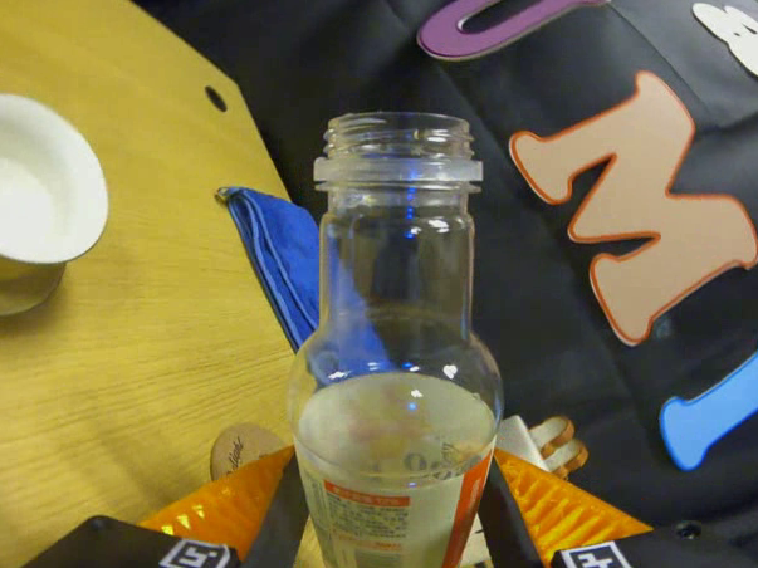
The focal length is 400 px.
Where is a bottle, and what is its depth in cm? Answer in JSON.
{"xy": [391, 377], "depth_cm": 9.2}
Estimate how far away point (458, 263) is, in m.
0.095
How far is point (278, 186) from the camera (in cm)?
63.1
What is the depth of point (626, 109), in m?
0.504
